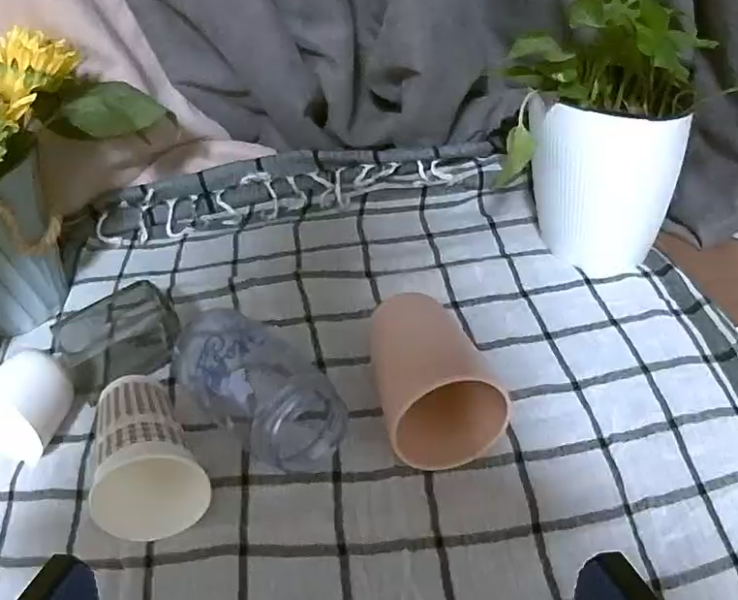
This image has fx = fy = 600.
**The point at (547, 73) and the point at (419, 503): distance in cm? Reply in plain English.**
Straight-line distance, the point at (547, 73) to the point at (419, 503): 31.7 centimetres.

**Tell me if the point at (547, 73) is beyond 30 centimetres from the camera. (yes/no)**
Yes.

**Which of these is closer to the viewer: the point at (571, 177) or the point at (381, 592)? Reply in plain English.**
Between the point at (381, 592) and the point at (571, 177), the nearer to the camera turns out to be the point at (381, 592).

